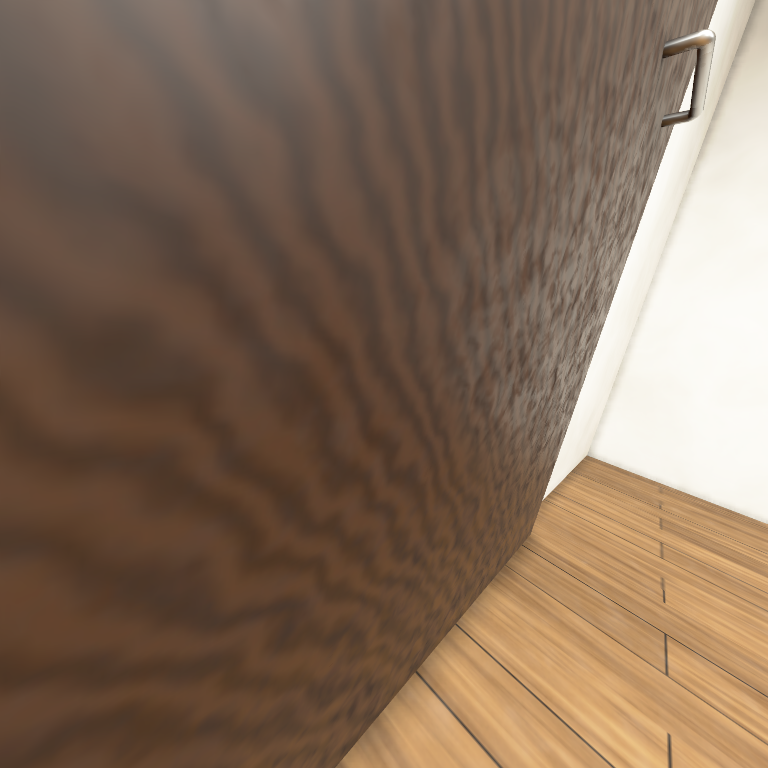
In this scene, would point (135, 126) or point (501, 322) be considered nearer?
point (135, 126)

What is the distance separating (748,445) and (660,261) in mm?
1036

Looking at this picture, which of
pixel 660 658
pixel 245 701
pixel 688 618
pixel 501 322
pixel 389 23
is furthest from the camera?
pixel 688 618

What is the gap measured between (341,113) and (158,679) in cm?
30.5

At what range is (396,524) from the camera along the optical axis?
304mm

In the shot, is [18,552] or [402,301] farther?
[402,301]

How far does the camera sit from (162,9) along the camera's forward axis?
0.10 meters

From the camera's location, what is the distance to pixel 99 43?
0.293ft

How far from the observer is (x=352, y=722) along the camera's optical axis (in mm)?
366

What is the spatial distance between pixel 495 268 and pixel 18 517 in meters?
0.34

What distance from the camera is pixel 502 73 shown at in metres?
0.22

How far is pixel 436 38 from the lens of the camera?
17.3 cm

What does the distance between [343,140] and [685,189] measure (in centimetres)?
240.1

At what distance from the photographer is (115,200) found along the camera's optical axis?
0.10 m

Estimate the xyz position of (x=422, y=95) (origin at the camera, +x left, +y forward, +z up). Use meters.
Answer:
(-0.022, 0.178, 0.168)

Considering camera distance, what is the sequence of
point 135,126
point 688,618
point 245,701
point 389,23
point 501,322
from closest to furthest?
point 135,126 < point 389,23 < point 245,701 < point 501,322 < point 688,618

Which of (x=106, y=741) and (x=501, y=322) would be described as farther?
(x=501, y=322)

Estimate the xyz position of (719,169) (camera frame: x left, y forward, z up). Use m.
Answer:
(-1.712, 1.559, 1.095)

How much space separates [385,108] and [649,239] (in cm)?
158.2

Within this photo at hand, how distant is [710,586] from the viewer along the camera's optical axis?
0.88 metres

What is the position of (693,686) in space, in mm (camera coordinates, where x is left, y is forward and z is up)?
(-579, 572, -566)

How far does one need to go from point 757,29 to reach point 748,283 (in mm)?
1222

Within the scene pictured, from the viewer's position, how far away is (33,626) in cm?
11.8
